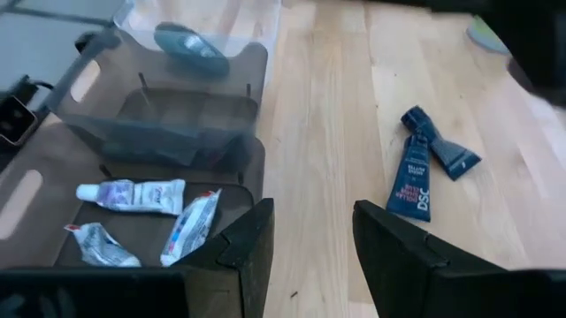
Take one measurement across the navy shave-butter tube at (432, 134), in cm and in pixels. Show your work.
True size ≈ 10.1 cm
Edge pixels: (408, 110), (467, 169)
Size in the image = √((467 - 408)² + (169 - 110)²) = 83 px
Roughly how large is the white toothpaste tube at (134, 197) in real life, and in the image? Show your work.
True size ≈ 10.1 cm
Edge pixels: (77, 197), (182, 197)
Size in the image = 182 - 77 = 105 px
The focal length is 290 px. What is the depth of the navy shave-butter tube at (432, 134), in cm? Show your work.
Depth = focal length × true size / size in the image = 290 × 10.1 / 83 = 35.3 cm
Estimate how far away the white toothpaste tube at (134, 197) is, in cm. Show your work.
Depth = focal length × true size / size in the image = 290 × 10.1 / 105 = 27.9 cm
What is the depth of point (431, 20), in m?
0.556
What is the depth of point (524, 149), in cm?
37.7
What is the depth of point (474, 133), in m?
0.389
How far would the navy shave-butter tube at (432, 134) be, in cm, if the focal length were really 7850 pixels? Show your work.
Depth = focal length × true size / size in the image = 7850 × 10.1 / 83 = 955.2 cm
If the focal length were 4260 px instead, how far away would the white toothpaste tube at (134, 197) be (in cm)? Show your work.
Depth = focal length × true size / size in the image = 4260 × 10.1 / 105 = 409.8 cm
